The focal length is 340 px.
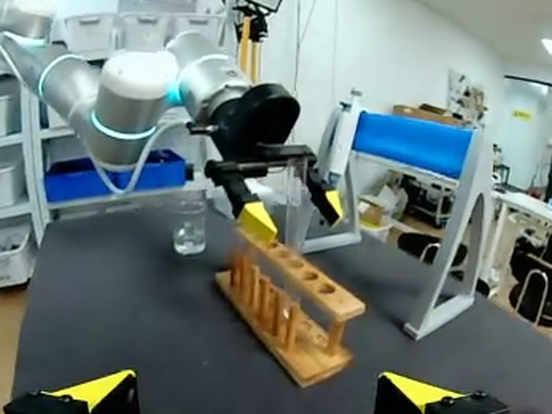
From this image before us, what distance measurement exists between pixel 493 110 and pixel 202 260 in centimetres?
590.5

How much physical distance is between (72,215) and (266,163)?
2100 millimetres

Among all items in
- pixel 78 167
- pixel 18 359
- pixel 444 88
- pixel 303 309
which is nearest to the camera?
pixel 18 359

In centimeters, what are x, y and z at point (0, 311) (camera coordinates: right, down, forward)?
(-160.7, 53.7, 139.9)

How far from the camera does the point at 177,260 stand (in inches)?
22.34

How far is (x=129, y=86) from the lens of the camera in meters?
0.378

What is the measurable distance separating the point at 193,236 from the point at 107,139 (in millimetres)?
237

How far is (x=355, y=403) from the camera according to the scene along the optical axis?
28.3 cm

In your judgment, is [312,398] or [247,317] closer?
[312,398]

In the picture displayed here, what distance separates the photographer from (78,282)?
0.462m

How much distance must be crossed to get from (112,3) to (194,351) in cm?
250.6

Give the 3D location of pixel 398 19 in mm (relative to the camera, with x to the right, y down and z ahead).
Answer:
(1376, -2158, 3200)

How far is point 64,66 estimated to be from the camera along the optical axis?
1.475 feet

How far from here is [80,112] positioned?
0.435 m

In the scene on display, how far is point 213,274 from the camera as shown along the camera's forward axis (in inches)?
20.74

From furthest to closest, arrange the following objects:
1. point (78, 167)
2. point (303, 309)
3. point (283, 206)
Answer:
1. point (78, 167)
2. point (283, 206)
3. point (303, 309)

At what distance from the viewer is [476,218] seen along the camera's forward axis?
40.9cm

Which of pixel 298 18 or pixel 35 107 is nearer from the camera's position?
pixel 35 107

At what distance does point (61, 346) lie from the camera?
318mm

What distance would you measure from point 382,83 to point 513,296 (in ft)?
8.951

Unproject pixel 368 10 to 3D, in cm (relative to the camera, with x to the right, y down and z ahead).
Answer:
(95.9, -207.4, 297.5)

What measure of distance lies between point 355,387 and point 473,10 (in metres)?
4.445

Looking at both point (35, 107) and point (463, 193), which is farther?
point (35, 107)
